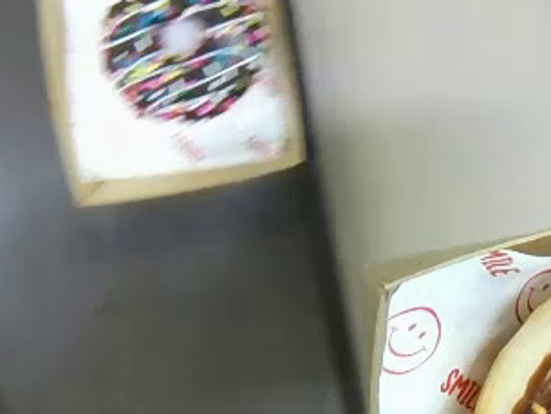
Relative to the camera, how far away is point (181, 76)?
34.8cm

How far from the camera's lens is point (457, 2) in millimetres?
372

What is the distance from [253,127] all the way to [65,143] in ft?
0.356

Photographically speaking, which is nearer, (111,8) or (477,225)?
(111,8)

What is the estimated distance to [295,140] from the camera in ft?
1.180

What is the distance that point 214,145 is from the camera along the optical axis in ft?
1.200

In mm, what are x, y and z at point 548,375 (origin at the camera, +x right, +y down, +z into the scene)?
(60, 37, 132)

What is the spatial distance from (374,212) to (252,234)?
7.6 cm

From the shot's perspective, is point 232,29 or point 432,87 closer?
point 232,29

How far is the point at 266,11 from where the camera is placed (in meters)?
0.343

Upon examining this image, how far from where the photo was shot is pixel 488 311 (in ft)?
0.482

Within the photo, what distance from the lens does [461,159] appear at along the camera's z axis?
0.388m

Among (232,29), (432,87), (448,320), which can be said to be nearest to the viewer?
(448,320)

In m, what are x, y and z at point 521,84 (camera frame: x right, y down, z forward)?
(0.148, -0.078, 0.378)

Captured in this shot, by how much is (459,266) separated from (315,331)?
275 mm

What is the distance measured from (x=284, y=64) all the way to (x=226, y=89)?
0.112 feet

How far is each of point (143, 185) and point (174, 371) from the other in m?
0.129

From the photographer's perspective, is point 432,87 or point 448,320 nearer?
point 448,320

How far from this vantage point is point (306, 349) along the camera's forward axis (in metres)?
0.412

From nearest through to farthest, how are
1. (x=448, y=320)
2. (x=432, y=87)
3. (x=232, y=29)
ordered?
(x=448, y=320)
(x=232, y=29)
(x=432, y=87)

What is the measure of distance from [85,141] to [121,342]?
135 millimetres

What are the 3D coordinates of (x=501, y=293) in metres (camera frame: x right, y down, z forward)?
(0.053, 0.020, 0.146)

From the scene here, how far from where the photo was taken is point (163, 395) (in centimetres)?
42.2
